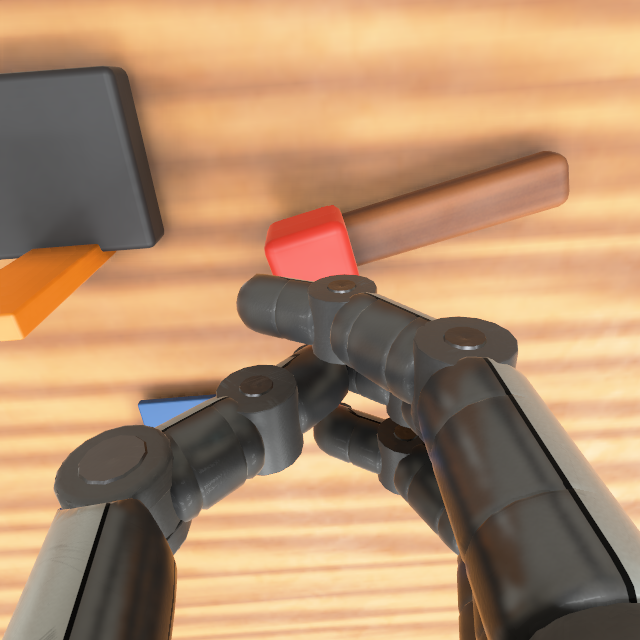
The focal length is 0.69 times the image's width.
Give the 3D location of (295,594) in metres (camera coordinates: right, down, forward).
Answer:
(-0.033, 0.367, 0.600)

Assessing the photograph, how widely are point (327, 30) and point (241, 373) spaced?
284 mm

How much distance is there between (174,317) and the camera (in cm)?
40.0

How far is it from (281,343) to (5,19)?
0.30m

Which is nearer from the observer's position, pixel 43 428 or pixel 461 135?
pixel 461 135

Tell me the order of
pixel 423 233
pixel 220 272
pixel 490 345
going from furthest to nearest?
1. pixel 220 272
2. pixel 423 233
3. pixel 490 345

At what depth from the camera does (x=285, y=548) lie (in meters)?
0.56

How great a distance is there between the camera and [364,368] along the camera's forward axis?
9.1cm

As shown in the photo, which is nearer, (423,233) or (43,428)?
(423,233)

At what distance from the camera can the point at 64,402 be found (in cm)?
43.8

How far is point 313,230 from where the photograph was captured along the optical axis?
28.0 centimetres

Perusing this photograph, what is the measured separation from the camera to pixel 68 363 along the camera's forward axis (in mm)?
417

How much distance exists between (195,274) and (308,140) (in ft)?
0.47

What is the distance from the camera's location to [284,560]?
565mm

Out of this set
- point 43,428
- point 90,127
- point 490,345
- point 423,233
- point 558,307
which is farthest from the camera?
point 43,428

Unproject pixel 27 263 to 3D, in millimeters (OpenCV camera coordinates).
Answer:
(-196, -38, 300)

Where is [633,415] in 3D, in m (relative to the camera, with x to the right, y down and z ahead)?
(0.333, 0.101, 0.477)

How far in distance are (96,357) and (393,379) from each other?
0.40 m

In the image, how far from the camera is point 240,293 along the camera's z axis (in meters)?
0.11

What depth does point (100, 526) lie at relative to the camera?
0.240ft

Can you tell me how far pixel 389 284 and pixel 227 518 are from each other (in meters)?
0.34

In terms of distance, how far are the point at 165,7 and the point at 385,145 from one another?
17.3cm

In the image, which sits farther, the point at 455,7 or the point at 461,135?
the point at 461,135
